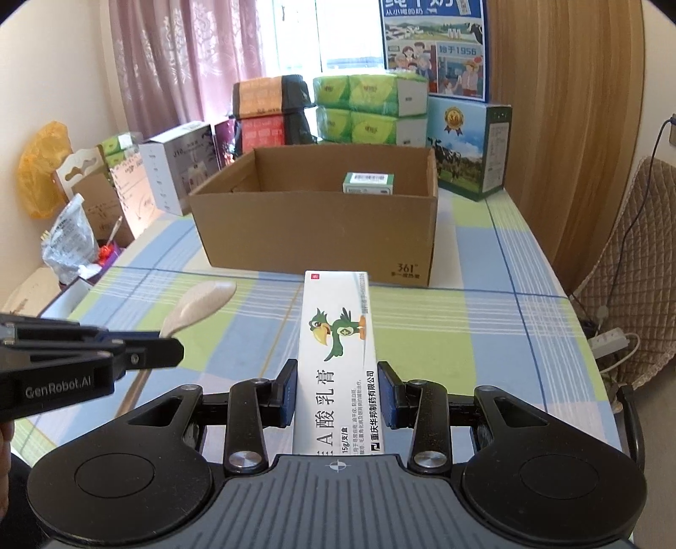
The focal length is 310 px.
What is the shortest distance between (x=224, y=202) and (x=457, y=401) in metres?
0.386

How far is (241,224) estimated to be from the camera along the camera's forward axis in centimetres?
40.8

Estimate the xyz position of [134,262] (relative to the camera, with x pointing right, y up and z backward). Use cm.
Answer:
(-39.4, 5.9, -51.8)

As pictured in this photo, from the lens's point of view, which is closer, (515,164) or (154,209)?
(515,164)

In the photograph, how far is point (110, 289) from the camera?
0.459 metres

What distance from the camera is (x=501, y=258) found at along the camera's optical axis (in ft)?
1.458

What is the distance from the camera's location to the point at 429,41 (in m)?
0.467

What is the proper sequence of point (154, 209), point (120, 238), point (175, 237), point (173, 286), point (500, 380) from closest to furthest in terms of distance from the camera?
1. point (500, 380)
2. point (173, 286)
3. point (175, 237)
4. point (120, 238)
5. point (154, 209)

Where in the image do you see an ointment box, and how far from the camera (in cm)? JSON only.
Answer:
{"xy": [335, 338], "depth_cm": 14.3}

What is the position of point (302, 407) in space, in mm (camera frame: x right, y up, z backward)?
(-14, -46, -120)

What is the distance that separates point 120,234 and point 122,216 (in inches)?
3.20

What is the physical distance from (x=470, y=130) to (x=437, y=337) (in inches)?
16.78

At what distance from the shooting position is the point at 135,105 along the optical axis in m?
1.419

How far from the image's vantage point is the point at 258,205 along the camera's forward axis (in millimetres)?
379

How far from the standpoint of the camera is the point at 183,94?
4.301 feet

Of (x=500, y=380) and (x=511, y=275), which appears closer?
(x=500, y=380)

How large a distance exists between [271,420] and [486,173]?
633 millimetres

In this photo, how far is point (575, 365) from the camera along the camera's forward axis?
0.936ft
